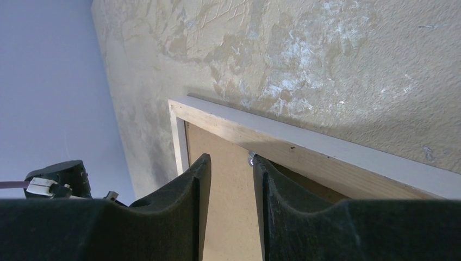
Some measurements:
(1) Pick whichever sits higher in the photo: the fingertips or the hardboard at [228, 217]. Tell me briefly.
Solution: The fingertips are higher in the photo.
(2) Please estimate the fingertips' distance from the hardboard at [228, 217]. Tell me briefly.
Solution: The Euclidean distance from the gripper fingertips to the hardboard at [228, 217] is 7.8 cm.
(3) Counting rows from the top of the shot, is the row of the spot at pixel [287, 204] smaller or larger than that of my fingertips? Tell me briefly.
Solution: The row number is larger for the spot at pixel [287, 204].
